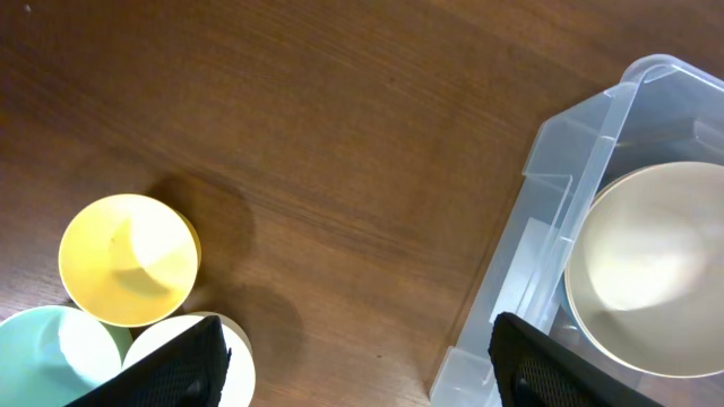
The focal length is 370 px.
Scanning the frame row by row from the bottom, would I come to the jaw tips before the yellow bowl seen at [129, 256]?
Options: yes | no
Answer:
yes
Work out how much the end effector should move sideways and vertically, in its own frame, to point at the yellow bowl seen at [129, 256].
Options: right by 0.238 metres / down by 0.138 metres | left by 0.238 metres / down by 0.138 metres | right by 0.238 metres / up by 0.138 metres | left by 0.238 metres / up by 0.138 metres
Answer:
left by 0.238 metres / down by 0.138 metres
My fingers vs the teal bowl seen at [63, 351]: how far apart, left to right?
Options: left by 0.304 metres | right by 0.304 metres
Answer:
left by 0.304 metres
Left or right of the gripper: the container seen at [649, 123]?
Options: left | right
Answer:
right
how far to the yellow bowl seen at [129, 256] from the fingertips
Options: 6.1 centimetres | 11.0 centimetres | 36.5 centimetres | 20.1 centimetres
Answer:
36.5 centimetres
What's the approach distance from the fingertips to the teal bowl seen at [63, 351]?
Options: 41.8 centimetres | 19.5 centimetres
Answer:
19.5 centimetres
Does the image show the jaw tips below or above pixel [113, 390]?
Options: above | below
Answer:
above
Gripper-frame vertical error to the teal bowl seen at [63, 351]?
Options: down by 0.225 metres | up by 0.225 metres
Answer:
down by 0.225 metres
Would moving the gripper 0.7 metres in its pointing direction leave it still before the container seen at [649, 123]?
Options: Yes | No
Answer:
No
